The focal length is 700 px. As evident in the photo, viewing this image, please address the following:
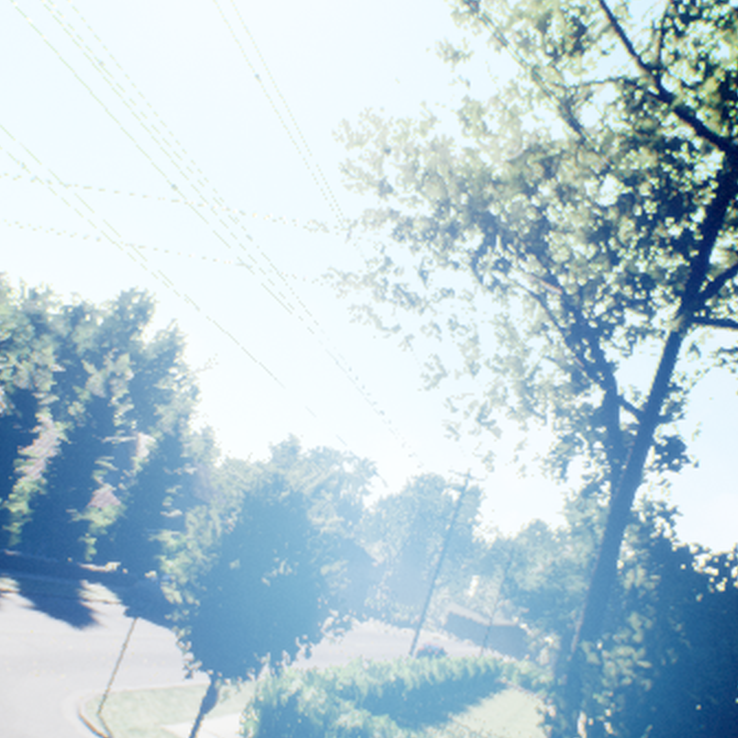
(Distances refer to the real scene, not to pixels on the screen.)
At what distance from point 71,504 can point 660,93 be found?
96.3 feet

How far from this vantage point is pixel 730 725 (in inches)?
404

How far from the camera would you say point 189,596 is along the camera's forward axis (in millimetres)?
13765

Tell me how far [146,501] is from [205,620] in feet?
89.6

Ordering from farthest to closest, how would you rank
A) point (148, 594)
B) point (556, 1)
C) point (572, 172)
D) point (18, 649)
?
point (148, 594) > point (572, 172) > point (18, 649) > point (556, 1)

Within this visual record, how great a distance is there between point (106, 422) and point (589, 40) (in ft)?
85.4

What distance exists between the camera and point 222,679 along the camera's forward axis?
13.8m

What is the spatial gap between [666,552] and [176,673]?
15.7 meters

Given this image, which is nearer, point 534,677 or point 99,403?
point 99,403

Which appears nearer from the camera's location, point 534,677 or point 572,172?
point 572,172

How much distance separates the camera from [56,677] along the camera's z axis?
51.8 ft

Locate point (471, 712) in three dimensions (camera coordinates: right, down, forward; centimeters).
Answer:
(525, 1802, 3496)

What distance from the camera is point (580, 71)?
19031 mm

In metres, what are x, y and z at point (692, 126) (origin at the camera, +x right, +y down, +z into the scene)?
(6.92, -5.08, 16.05)

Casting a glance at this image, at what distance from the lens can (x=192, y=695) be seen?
1822 cm

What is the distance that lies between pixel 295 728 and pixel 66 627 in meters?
10.6

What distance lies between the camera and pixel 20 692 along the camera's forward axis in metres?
13.8

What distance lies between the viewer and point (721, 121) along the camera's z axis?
51.5ft

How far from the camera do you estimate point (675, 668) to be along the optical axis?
10556 millimetres

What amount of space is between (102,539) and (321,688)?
2643 centimetres

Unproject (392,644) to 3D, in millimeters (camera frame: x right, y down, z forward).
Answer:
(1962, 25029, 60800)

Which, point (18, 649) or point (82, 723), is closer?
point (82, 723)

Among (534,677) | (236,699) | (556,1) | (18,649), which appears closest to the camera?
(556,1)
